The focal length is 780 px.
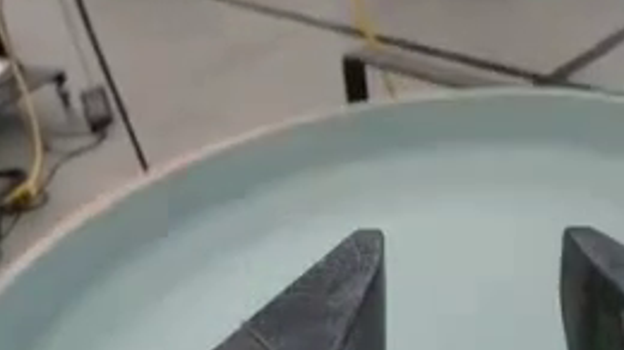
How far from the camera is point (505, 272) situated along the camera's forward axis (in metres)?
0.187

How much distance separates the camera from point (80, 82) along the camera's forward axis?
3.059 metres

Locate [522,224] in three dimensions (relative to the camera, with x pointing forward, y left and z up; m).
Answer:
(0.194, -0.054, -0.012)

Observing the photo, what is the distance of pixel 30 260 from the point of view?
192mm

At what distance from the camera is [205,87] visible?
2.809 meters

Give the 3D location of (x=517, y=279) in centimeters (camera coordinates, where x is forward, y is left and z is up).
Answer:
(18.5, -5.0, -2.5)

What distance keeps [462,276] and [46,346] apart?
0.319 feet

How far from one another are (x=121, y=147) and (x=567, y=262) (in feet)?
8.474

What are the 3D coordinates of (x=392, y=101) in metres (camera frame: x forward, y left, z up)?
(0.220, -0.023, 0.021)

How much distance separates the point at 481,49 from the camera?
2.738m

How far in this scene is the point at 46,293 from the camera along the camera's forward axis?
191 millimetres

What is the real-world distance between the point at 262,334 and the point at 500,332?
0.116 metres

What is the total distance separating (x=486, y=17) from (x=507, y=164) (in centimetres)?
292.4

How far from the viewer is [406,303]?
0.624 feet

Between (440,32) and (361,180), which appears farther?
(440,32)

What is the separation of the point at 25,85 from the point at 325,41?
1090mm

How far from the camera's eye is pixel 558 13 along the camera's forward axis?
2934 millimetres

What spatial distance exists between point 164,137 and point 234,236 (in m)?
2.345

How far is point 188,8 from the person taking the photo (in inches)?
143.79
